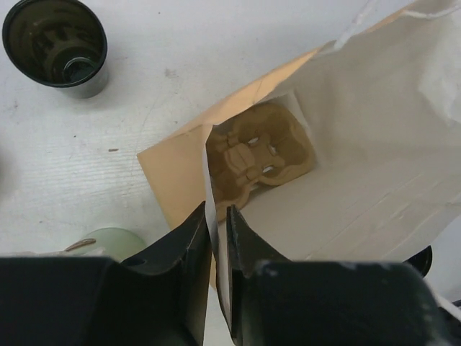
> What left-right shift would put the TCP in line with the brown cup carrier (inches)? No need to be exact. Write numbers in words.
two inches right
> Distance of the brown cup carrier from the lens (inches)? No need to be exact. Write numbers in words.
fourteen inches
